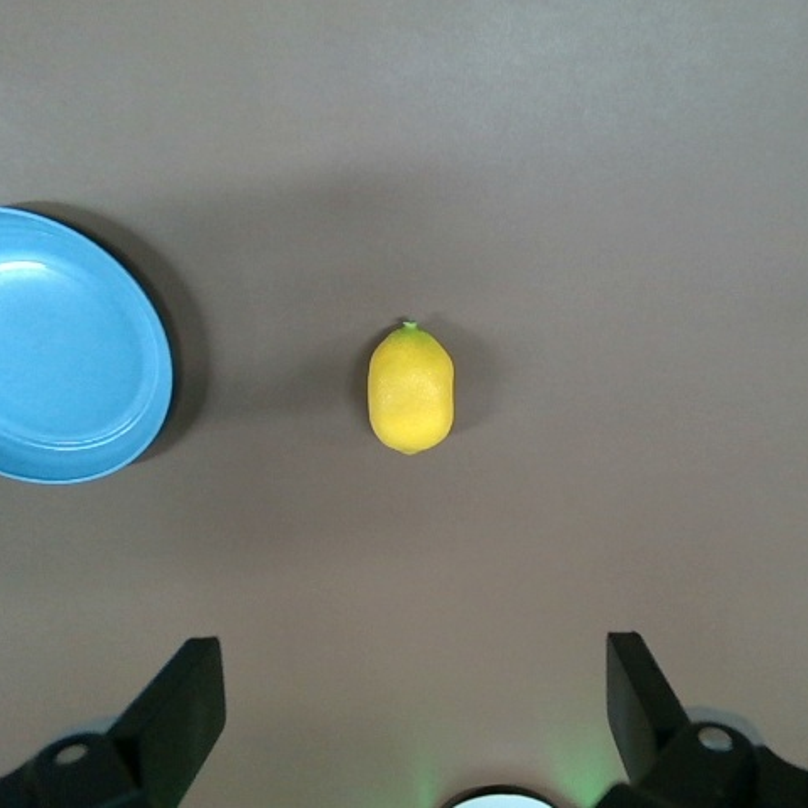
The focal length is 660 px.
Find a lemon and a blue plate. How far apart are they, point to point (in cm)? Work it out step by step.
Lemon: pixel (412, 373), depth ≈ 42.2 cm
Blue plate: pixel (44, 382), depth ≈ 46.8 cm
Offset in the image plane ≈ 27.0 cm
Depth offset = 46.8 - 42.2 = 4.6 cm
Straight-line distance = √(offset in the image plane² + depth offset²) = √(27.0² + 4.6²) = 27.4 cm
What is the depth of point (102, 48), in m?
0.391
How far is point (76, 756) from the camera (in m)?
0.102
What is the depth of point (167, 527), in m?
0.529
